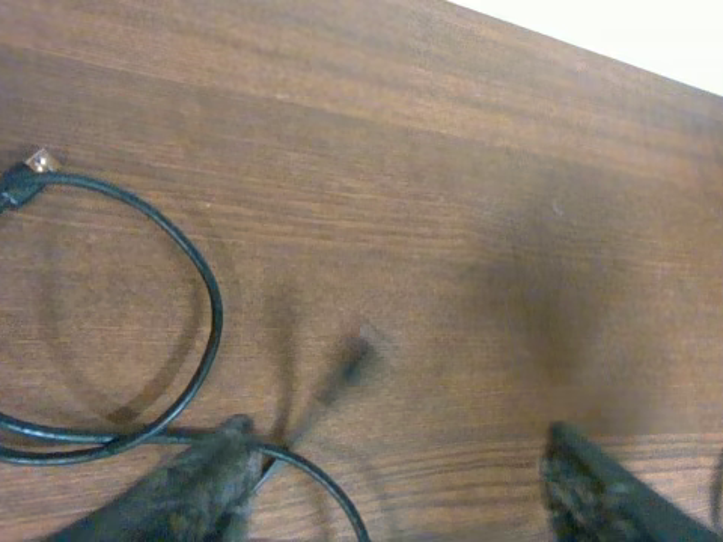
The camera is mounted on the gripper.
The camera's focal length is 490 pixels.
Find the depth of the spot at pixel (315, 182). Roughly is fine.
approximately 33cm
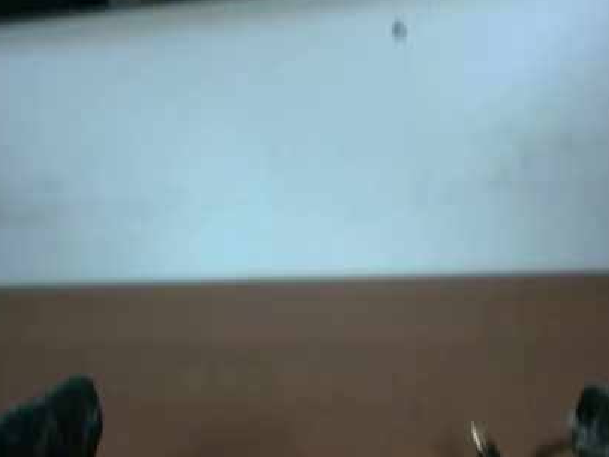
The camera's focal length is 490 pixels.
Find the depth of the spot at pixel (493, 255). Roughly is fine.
approximately 67cm
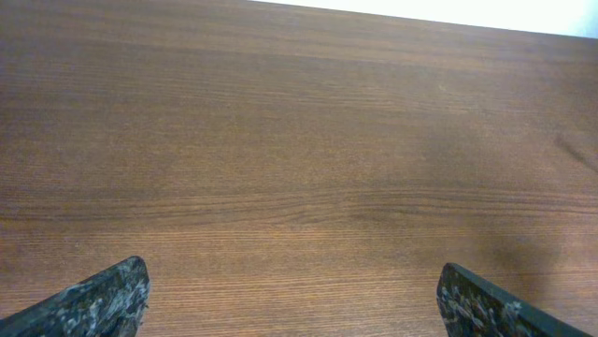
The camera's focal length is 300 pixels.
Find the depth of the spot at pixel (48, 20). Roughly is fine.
approximately 43cm
